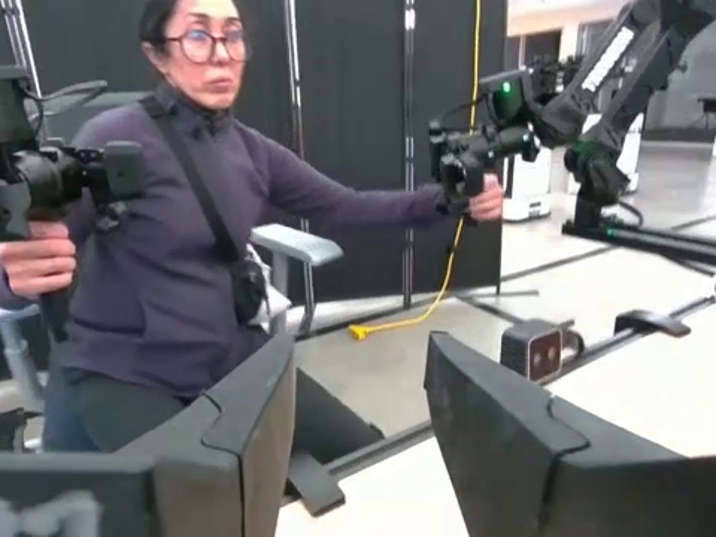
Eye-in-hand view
Guess how far the person seen at (178,254) is from the lens. (in meters) Tell me briefly.
Answer: The depth is 0.6 meters.
Camera distance of the spot at (512,279), in meters? Tell me briefly.
Answer: 2.7 meters from the camera.
What's the difference between how far the spot at (455,327) is and how far the spot at (554,76) is from the camera, in meters? Tell me briefly.
Answer: Roughly 1.5 meters.
Depth-wise, how much farther is the spot at (589,291) than the spot at (324,69), in meters? Tell me briefly.
Answer: 0.4 meters, approximately.
From the camera's point of view, is the spot at (476,66) or the spot at (266,446) farther away? Tell me briefly.
Answer: I think the spot at (476,66).
What's the distance between the spot at (554,76) and the person seen at (178,254), in meters? Tell me briefly.
Answer: It's about 0.6 meters.
